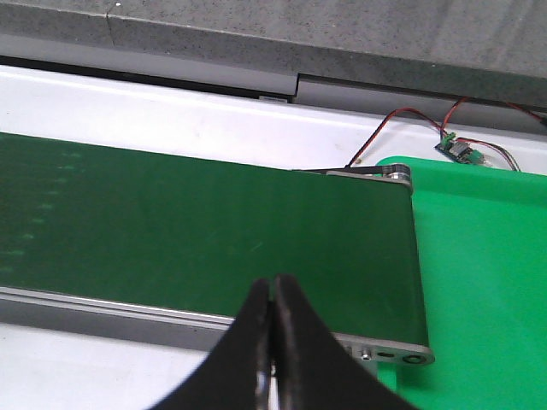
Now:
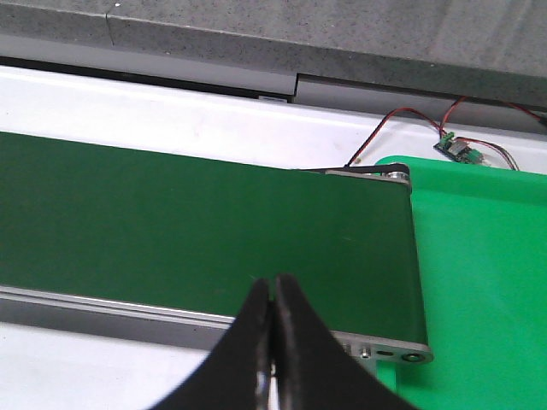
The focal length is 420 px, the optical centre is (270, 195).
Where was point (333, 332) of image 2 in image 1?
[334, 334]
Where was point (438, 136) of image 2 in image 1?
[439, 136]
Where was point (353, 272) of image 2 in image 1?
[354, 273]
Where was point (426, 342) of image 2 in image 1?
[426, 344]
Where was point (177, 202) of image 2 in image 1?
[177, 202]
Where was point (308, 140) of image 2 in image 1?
[309, 140]
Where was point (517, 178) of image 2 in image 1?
[518, 178]
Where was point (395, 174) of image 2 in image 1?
[396, 175]
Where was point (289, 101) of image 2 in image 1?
[289, 101]
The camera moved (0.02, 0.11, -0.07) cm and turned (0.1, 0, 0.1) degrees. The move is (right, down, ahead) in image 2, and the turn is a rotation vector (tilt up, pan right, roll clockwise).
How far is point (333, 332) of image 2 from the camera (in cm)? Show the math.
Same point in image 1: (334, 334)
Lens distortion: small
Corrected for the turn = (334, 334) rotated by (-0.1, 0, -0.1) degrees = (334, 335)
Parallax in y = 335 − 332 = 3 px, too small to triangulate
Depth ≈ 28.8 cm
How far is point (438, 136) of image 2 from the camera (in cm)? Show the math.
Same point in image 1: (439, 136)
Lens distortion: small
Corrected for the turn = (439, 136) rotated by (-0.1, 0, -0.1) degrees = (439, 136)
Parallax in x = 439 − 438 = 1 px, too small to triangulate
Depth ≈ 53.2 cm
